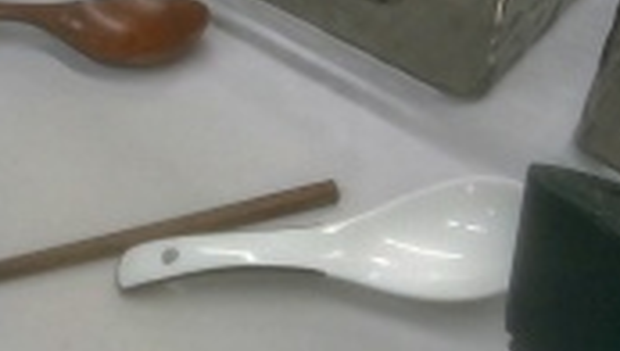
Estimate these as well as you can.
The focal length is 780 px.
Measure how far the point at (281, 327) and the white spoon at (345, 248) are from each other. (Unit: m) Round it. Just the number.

0.03

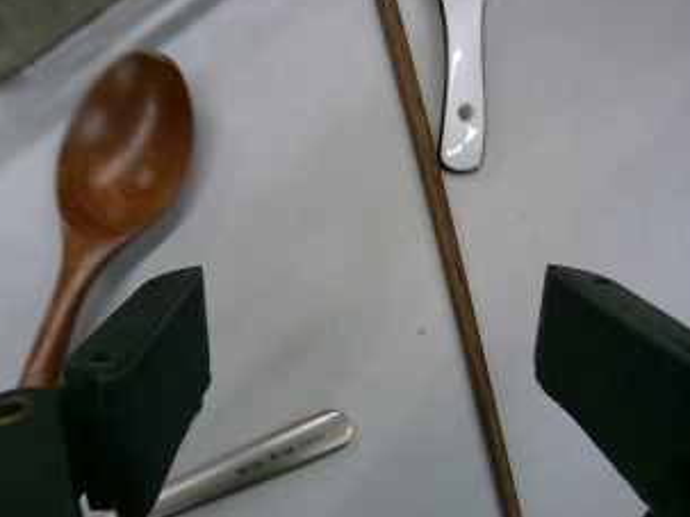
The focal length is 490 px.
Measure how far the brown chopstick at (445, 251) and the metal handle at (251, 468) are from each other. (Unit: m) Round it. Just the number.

0.10

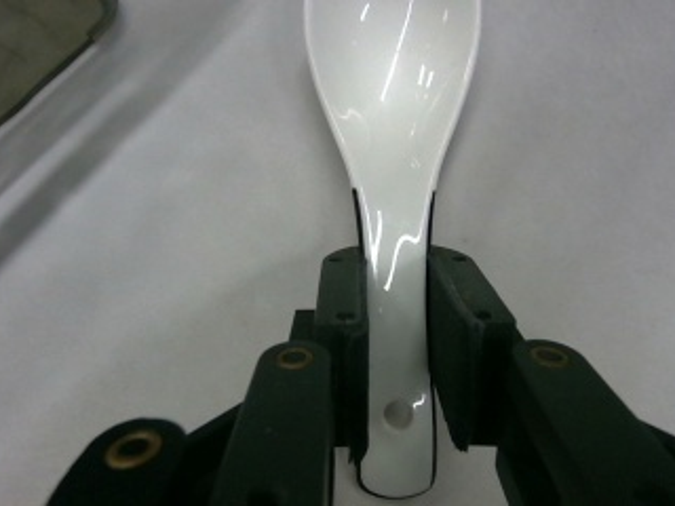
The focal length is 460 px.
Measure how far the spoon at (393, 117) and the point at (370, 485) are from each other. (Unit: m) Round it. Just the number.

0.08

